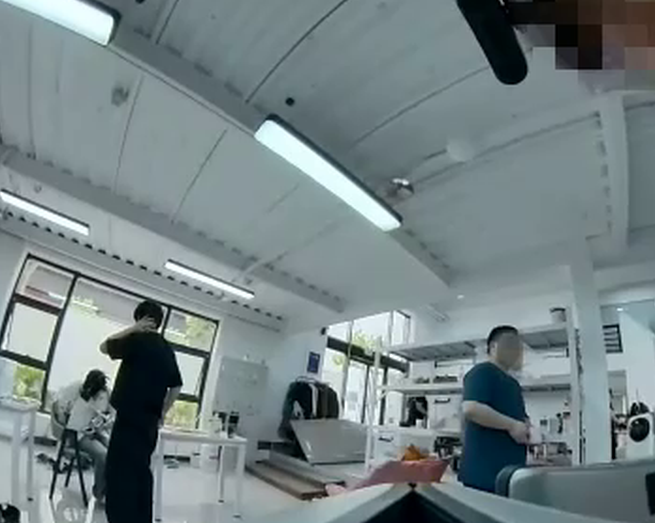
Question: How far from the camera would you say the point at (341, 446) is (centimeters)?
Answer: 423.1 cm

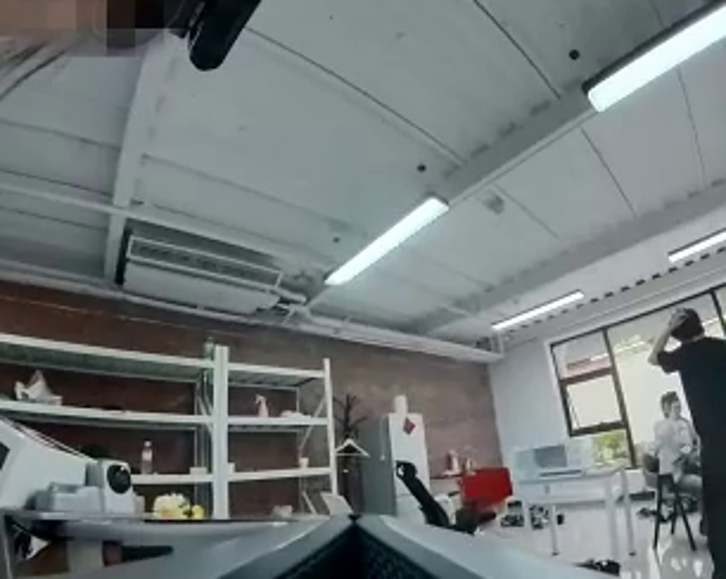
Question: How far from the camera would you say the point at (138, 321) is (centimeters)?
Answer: 291.9 cm

